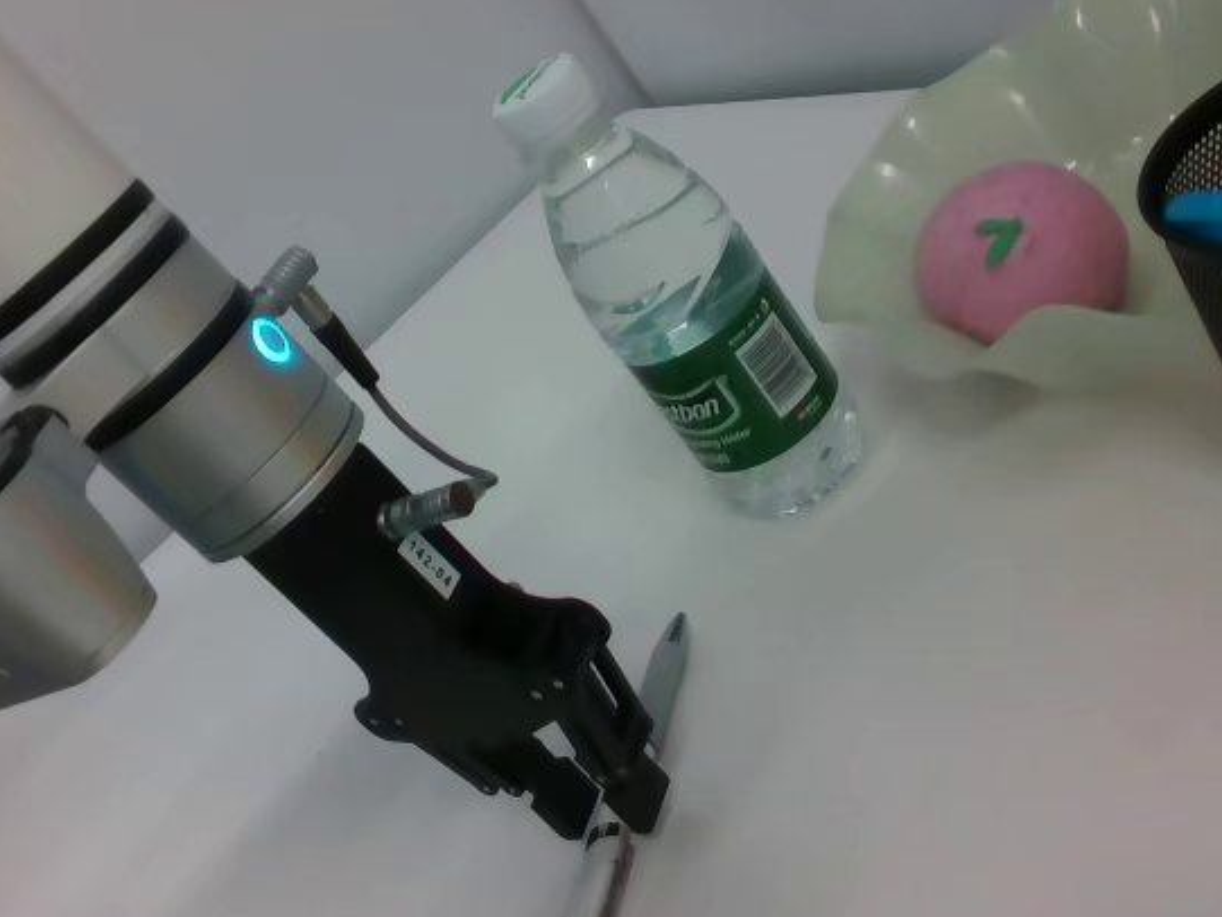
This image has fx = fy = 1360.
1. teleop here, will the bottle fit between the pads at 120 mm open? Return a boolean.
True
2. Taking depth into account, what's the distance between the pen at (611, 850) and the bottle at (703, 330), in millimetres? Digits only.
166
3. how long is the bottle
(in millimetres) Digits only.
181
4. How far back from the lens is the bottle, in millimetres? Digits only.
447
